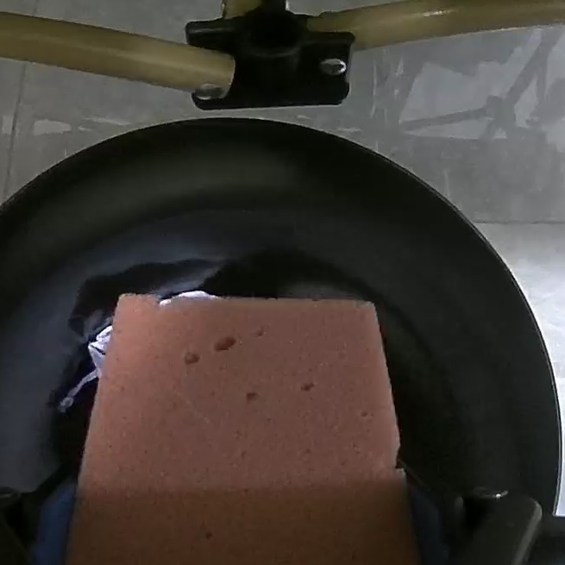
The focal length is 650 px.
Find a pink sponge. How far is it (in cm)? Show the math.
Pixel: (242, 496)
Endpoints: (80, 475), (402, 479)
Apparent size = sqrt((402 - 80)^2 + (479 - 475)^2) = 322 px
Real size ≈ 6.4 cm
Distance = focal length * real size / apparent size = 650 * 6.4 / 322 = 12.9 cm
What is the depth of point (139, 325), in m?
0.153
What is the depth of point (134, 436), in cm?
12.9
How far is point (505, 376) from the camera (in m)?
0.205
